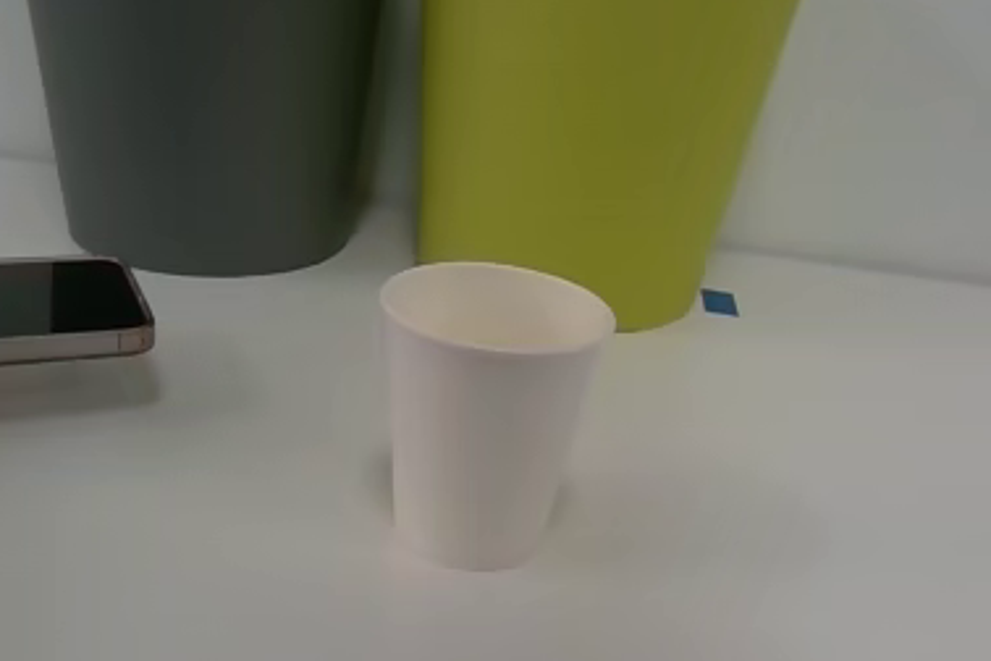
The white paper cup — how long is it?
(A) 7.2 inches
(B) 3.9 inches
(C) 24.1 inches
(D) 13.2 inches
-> (B)
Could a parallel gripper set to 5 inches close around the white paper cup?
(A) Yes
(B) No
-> (A)
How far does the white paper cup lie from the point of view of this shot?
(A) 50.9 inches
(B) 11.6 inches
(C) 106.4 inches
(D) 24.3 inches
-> (B)
